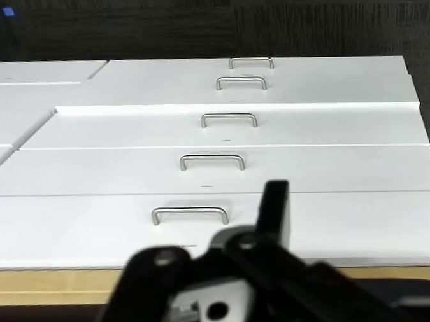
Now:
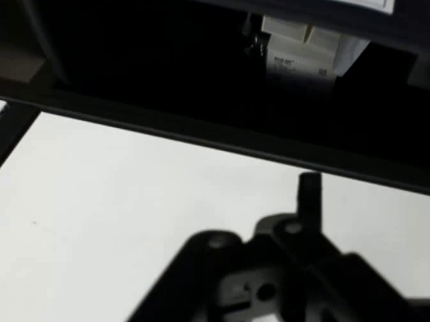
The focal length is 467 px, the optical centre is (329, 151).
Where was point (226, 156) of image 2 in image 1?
out of view
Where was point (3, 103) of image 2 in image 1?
out of view
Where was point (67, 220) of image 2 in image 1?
out of view
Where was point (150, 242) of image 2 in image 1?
out of view
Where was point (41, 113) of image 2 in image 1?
out of view
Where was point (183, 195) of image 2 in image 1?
out of view
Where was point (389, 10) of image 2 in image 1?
out of view
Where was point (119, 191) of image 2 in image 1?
out of view
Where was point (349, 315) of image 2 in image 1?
on the gripper
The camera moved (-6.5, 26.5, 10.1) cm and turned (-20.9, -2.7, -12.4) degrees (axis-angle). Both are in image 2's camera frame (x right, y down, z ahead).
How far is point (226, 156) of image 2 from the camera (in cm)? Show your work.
In image 1: out of view, so can't triangulate
Depth: about 29.0 cm
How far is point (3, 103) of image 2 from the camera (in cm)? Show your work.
In image 1: out of view, so can't triangulate
Depth: about 29.6 cm
